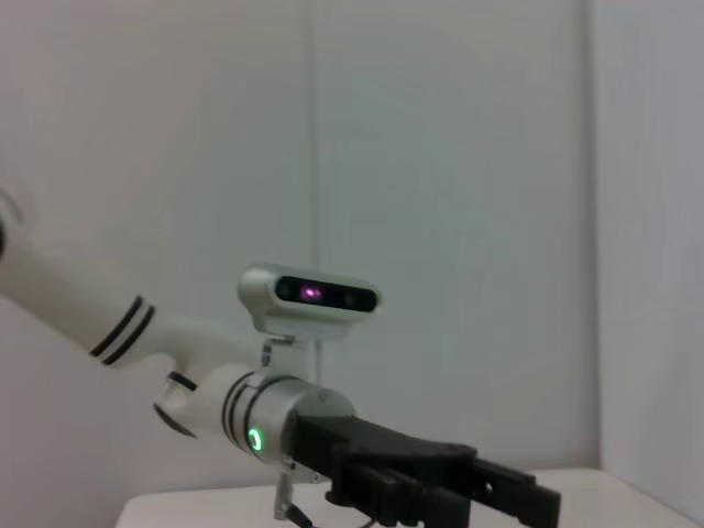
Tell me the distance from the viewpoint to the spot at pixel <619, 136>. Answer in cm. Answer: About 79.2 centimetres.
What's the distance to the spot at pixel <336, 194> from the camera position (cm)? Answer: About 76.0 centimetres.
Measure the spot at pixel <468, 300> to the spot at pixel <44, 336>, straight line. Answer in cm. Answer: About 47.7 centimetres.
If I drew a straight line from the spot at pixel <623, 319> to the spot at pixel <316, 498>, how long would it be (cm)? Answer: About 41.3 centimetres.
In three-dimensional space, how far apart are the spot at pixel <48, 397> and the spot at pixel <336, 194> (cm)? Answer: About 38.0 centimetres.
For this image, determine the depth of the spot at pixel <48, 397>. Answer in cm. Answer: About 71.8 centimetres.
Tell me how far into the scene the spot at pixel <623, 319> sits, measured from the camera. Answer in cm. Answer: About 79.2 centimetres.
